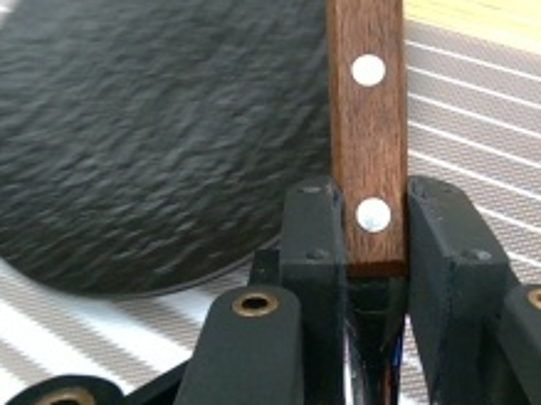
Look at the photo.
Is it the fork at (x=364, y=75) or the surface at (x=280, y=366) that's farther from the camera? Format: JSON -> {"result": "fork at (x=364, y=75)"}
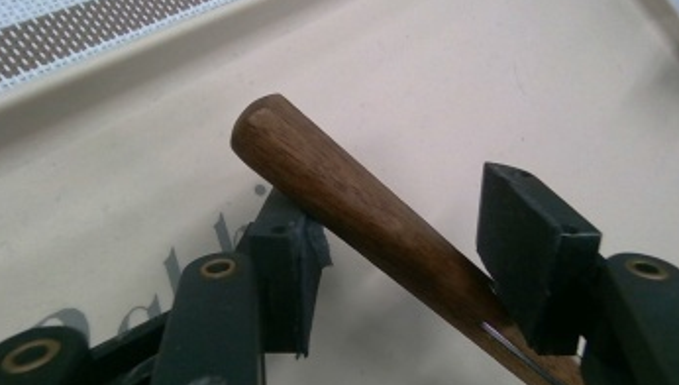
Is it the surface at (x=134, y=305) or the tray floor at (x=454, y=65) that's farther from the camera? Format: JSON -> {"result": "tray floor at (x=454, y=65)"}
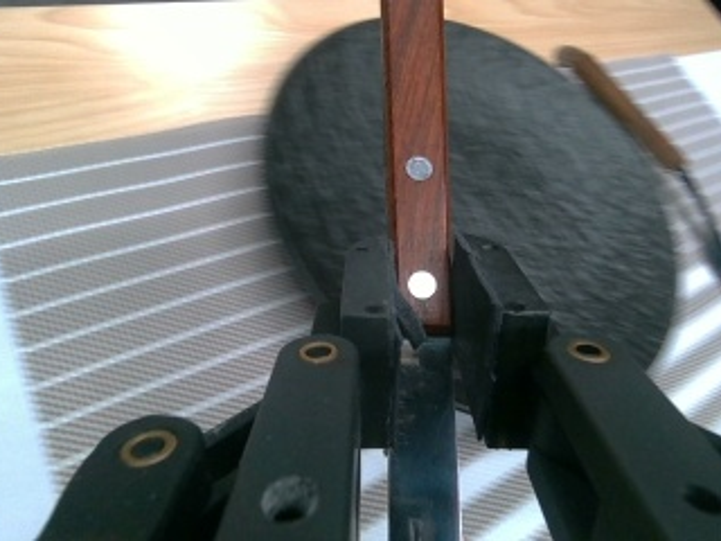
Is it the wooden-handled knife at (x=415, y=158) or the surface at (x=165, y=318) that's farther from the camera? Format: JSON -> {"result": "surface at (x=165, y=318)"}
